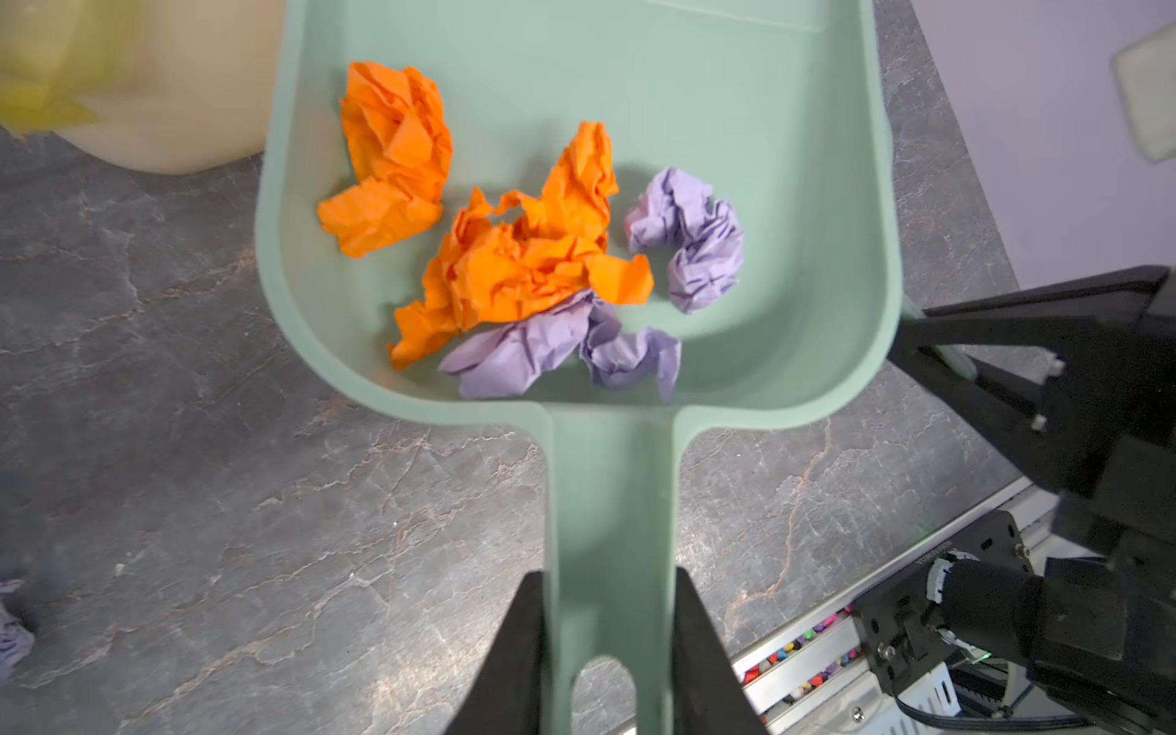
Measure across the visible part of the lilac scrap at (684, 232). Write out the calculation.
Real span ≈ 3.6 cm
Edges: (647, 187), (729, 288)
Span in the image = √((729 − 647)² + (288 − 187)²) = 130 px
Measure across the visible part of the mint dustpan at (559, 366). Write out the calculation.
Real span ≈ 11.7 cm
Edges: (311, 366), (879, 366)
Span in the image = 879 − 311 = 568 px
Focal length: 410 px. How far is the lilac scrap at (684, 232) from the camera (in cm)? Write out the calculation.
Depth = focal length × real span ÷ span in the image = 410 × 3.6 ÷ 130 = 11.4 cm
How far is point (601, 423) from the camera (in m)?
0.08
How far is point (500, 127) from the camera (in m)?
0.12
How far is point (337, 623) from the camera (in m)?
0.24
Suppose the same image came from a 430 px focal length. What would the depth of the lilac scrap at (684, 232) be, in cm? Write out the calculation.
Depth = focal length × real span ÷ span in the image = 430 × 3.6 ÷ 130 = 11.9 cm
